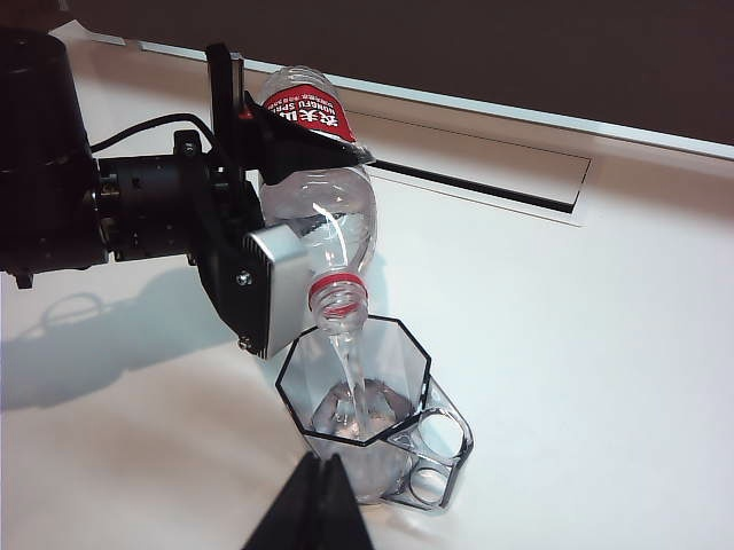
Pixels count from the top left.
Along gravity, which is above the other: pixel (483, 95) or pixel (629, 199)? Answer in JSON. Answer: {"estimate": "pixel (483, 95)"}
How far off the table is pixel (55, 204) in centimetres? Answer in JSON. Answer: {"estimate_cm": 19}
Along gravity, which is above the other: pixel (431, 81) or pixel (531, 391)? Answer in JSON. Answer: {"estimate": "pixel (431, 81)"}
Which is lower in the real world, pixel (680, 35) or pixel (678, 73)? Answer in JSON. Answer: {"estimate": "pixel (678, 73)"}
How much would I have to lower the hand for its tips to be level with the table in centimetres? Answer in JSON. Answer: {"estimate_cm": 24}
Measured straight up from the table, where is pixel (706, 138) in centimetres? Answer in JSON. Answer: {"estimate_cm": 2}
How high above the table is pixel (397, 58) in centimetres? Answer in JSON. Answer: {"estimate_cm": 6}
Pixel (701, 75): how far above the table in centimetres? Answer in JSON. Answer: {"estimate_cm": 9}
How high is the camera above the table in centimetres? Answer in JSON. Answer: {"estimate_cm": 34}
